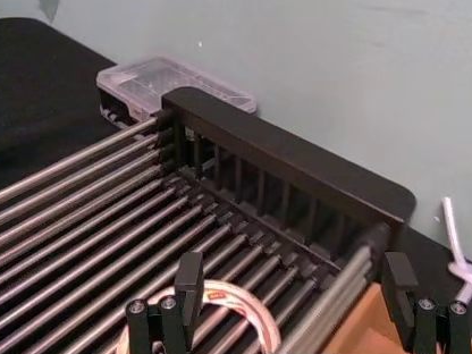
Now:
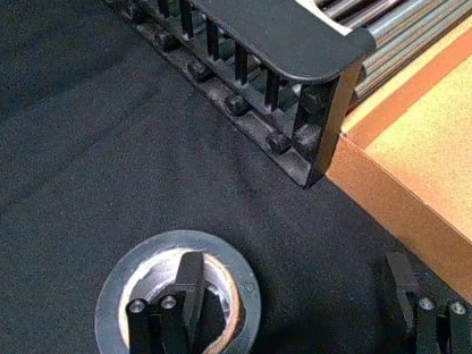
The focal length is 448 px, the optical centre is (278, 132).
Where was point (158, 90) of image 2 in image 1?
out of view
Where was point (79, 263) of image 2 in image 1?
out of view
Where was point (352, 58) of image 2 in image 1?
out of view
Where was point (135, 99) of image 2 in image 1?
out of view
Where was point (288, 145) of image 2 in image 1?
out of view
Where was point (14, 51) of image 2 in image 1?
out of view
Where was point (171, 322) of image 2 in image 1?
on the gripper
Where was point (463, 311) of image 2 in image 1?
on the gripper
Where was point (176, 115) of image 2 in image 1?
out of view
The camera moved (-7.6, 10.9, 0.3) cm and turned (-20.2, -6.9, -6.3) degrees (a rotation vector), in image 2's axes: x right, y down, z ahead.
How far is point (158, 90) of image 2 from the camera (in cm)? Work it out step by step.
Same point in image 1: out of view, so can't triangulate
Estimated depth ~ 25.1 cm
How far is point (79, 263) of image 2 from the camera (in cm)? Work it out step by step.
Same point in image 1: out of view, so can't triangulate
Estimated depth ~ 19.1 cm
